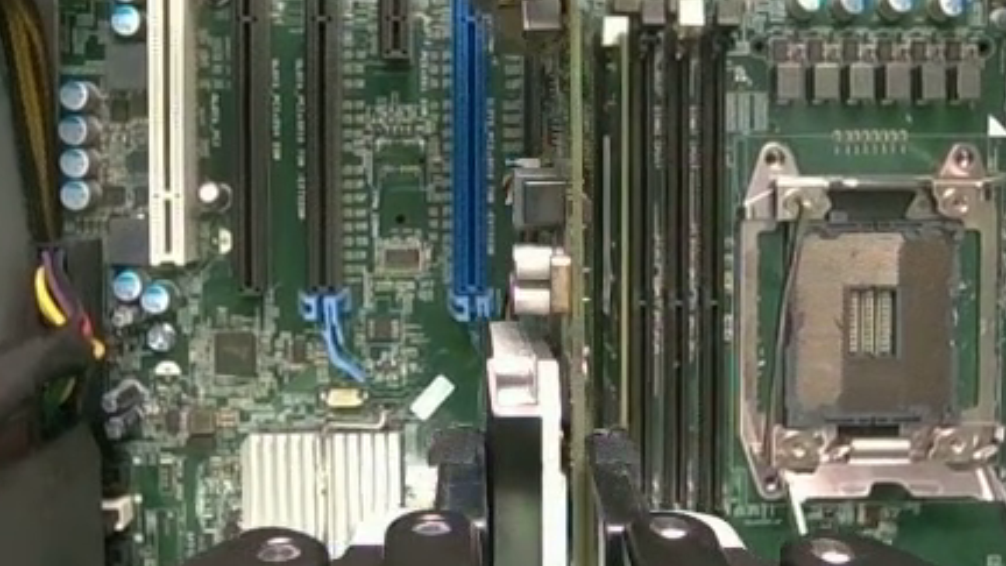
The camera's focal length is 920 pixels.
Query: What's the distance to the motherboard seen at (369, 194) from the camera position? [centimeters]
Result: 26.0
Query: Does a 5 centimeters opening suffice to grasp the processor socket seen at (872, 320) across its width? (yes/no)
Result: No
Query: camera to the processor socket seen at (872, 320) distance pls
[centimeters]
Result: 26.5
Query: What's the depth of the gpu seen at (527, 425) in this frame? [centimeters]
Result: 13.7
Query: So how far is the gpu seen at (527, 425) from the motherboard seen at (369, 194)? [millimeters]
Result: 133
